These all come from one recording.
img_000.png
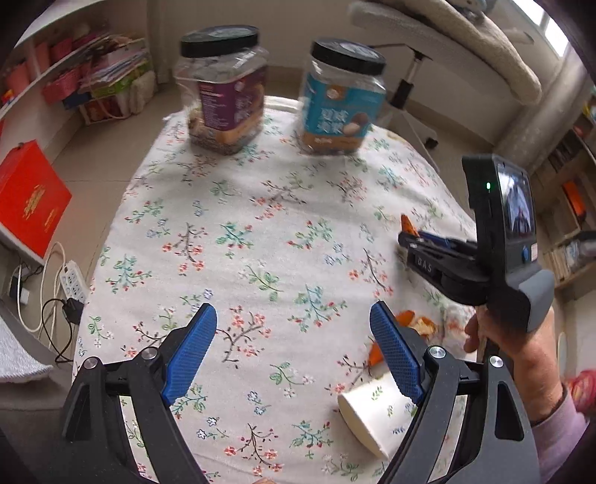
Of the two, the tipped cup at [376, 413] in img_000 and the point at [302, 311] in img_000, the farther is the point at [302, 311] in img_000.
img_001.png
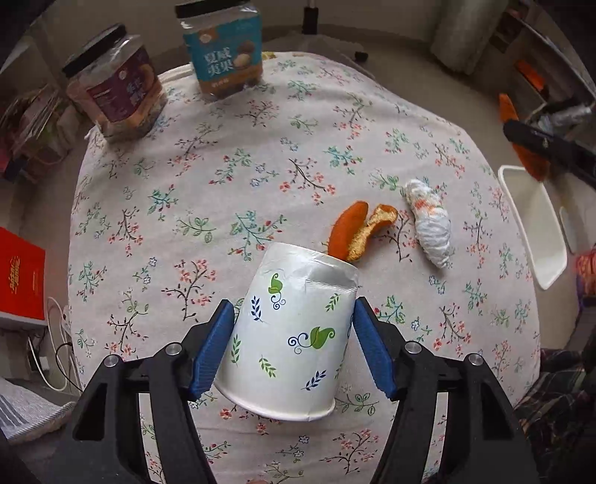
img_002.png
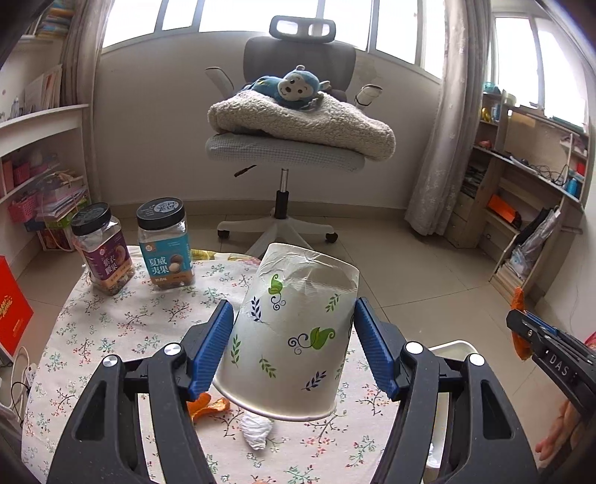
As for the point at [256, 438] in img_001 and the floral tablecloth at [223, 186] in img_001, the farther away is the floral tablecloth at [223, 186] in img_001.
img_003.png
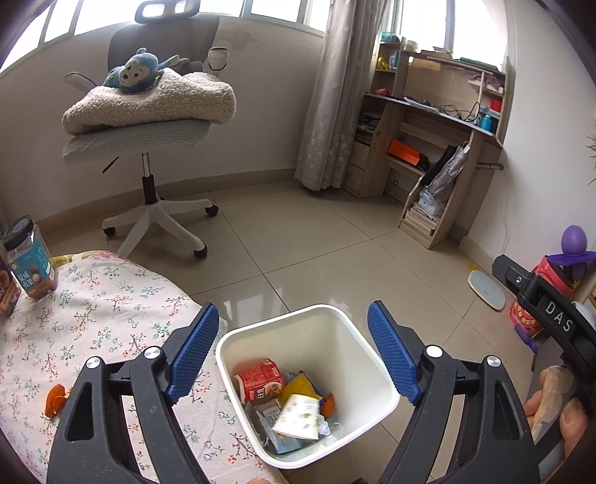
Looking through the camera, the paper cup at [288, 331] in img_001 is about 0.092 metres away.
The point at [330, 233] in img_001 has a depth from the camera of 0.206 metres.
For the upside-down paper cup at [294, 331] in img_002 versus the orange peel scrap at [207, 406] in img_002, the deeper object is the orange peel scrap.
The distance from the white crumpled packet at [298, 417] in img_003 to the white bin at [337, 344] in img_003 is 0.154 metres.
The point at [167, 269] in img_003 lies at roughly 0.744 metres from the camera.
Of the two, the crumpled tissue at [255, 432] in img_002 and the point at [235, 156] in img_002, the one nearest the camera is the crumpled tissue at [255, 432] in img_002.
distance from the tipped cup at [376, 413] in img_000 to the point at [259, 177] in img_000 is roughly 0.276 metres
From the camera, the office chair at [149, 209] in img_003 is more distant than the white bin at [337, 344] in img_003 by 0.375 metres.
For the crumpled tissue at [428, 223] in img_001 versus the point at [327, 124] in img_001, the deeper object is the point at [327, 124] in img_001.
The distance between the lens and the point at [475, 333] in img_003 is 0.659 metres.
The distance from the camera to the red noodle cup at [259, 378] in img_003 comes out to 0.357 metres.
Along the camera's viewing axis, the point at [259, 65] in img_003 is 0.987 metres out.
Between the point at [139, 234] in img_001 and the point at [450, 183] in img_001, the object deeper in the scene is the point at [450, 183] in img_001.
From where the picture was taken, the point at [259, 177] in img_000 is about 0.274 metres away.
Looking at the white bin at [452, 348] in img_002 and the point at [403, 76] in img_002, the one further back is the point at [403, 76] in img_002.
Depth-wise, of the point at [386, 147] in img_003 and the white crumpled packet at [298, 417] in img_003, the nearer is the white crumpled packet at [298, 417] in img_003.
